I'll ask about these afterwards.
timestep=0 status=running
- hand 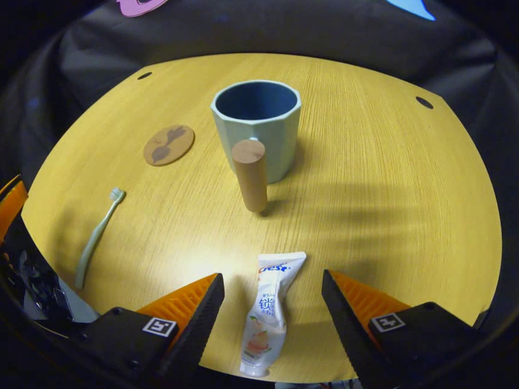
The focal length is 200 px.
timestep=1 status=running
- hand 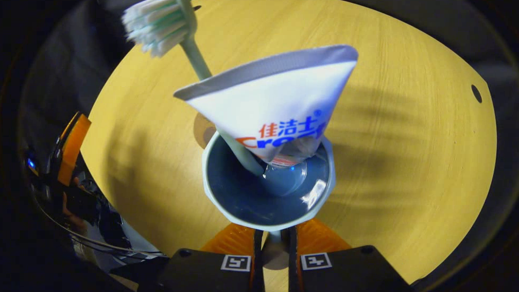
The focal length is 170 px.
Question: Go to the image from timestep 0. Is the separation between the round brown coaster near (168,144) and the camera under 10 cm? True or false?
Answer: False.

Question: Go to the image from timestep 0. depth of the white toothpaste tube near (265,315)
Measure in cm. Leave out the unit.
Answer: 12.3

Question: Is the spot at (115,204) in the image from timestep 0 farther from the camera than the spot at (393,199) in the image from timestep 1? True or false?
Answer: True.

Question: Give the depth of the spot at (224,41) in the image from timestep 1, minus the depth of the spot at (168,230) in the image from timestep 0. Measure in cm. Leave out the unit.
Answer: 5.7

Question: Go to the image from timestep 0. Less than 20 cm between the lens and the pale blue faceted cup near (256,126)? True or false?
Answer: True.

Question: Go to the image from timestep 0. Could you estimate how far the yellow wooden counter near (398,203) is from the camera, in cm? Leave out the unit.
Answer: 18.4

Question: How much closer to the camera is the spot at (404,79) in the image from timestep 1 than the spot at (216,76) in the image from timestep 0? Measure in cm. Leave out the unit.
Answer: 18.8

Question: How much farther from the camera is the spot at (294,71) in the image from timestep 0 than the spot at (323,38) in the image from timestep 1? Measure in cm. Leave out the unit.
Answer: 14.3

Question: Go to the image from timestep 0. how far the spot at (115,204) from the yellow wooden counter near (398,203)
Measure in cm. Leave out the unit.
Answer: 35.0

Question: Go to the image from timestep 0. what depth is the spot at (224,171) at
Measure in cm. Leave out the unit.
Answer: 22.2

